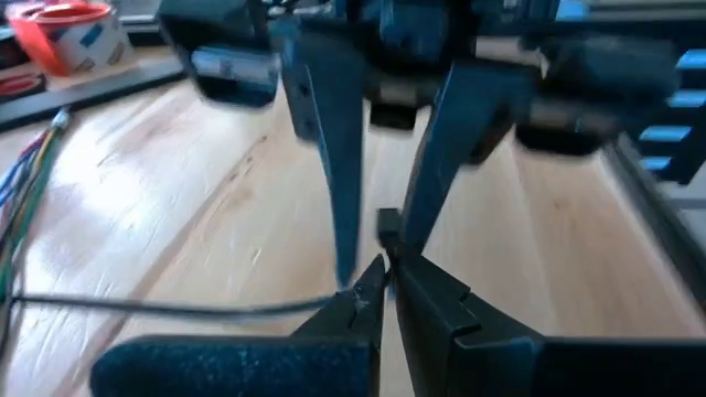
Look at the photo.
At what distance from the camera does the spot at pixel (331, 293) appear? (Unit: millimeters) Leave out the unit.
158
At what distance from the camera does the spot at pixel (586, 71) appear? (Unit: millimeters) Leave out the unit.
122
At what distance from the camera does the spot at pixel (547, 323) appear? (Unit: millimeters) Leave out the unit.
141
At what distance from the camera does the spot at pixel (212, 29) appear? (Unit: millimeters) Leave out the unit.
137
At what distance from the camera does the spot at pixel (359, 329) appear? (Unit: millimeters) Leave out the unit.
59
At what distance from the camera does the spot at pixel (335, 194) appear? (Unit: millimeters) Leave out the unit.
119
